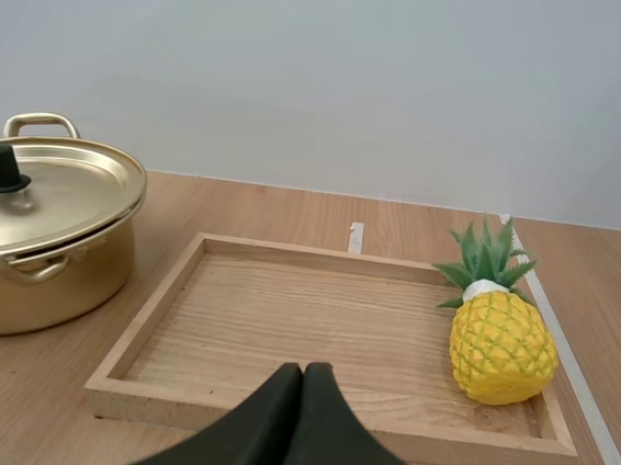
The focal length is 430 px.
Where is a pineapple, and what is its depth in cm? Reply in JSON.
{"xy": [503, 350], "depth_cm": 22.6}
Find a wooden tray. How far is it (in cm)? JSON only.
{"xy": [243, 307], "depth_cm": 30.5}
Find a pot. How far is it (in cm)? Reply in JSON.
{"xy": [71, 191], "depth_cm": 28.6}
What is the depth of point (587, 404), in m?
0.276
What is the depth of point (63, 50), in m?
0.414
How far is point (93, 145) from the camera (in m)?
0.342
